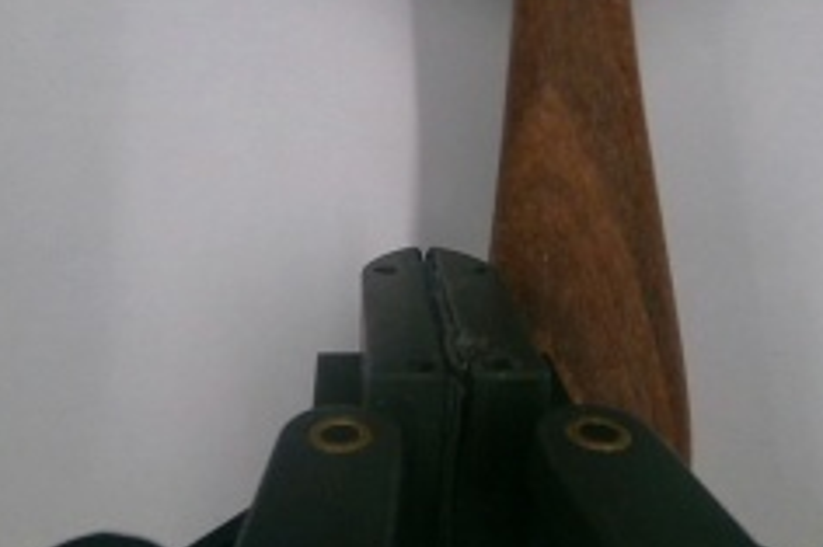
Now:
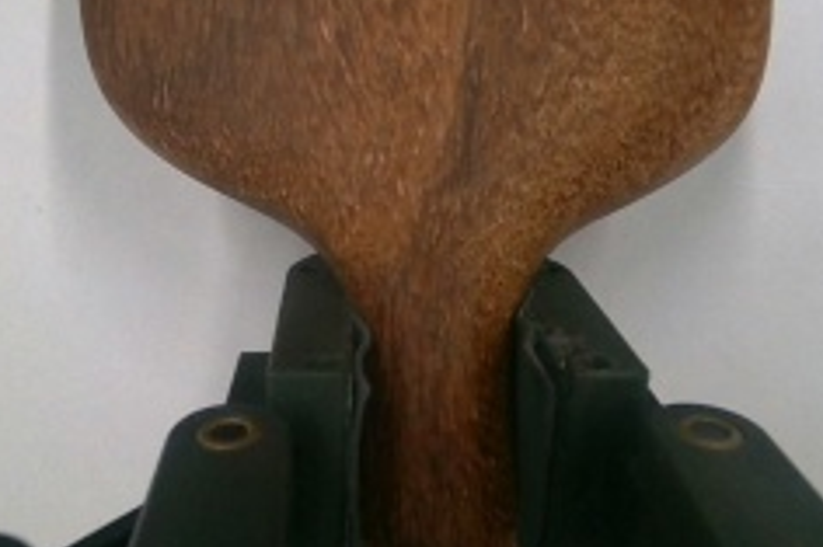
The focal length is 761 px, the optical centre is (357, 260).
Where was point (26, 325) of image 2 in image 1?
[214, 0]
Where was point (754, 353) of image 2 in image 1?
[795, 31]
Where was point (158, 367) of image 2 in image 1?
[326, 32]
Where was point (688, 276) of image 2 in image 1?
out of view
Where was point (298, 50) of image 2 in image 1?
out of view
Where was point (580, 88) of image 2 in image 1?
out of view
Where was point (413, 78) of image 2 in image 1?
out of view
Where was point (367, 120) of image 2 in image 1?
out of view
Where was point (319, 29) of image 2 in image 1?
out of view
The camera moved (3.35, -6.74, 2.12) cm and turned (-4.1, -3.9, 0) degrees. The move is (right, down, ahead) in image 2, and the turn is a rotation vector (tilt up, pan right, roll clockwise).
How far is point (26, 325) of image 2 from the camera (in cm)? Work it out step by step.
In image 1: (214, 0)
Lens distortion: small
Corrected for the turn = (214, 0) rotated by (4.1, 3.9, 0) degrees = (264, -59)
Shift in y = -59 − 325 = -384 px
Pixels from centre = -59 − 260 = -319 px
Depth = (focal length × move down − pixels from centre × move ahead) / shift = (761 × (-6.74) − (-319) × 2.12) / (-384) = (-5129.14 − (-676.28)) / (-384) = -4452.86 / (-384) = 11.6 cm
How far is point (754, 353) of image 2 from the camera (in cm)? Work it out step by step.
In image 1: (795, 31)
Lens distortion: small
Corrected for the turn = (795, 31) rotated by (4.1, 3.9, 0) degrees = (879, -41)
Shift in y = -41 − 353 = -394 px
Pixels from centre = -41 − 260 = -301 px
Depth = (focal length × move down − pixels from centre × move ahead) / shift = (761 × (-6.74) − (-301) × 2.12) / (-394) = (-5129.14 − (-638.12)) / (-394) = -4491.02 / (-394) = 11.4 cm
